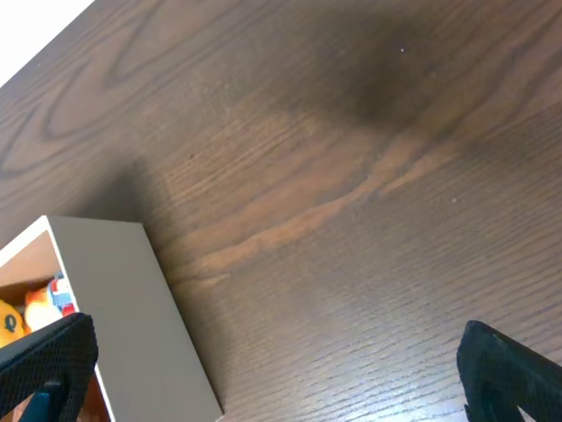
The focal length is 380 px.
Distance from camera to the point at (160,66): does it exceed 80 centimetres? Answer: no
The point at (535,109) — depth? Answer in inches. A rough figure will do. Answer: about 10 inches
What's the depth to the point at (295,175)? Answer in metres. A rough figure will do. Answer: about 0.31 metres
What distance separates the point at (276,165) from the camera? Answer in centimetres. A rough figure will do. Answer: about 31 centimetres
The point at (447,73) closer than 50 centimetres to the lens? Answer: yes
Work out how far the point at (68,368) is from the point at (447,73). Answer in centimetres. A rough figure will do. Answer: about 28 centimetres
